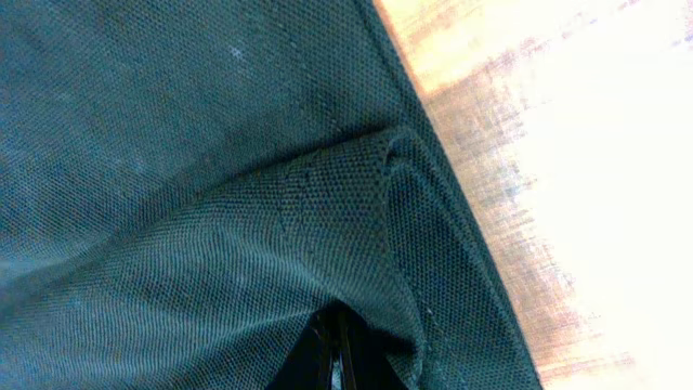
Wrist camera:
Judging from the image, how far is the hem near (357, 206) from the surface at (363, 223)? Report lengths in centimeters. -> approx. 0.4 centimeters
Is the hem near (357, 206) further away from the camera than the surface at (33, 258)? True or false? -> false
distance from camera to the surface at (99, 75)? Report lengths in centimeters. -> approx. 9.0 centimeters
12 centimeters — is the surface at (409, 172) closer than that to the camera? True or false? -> true
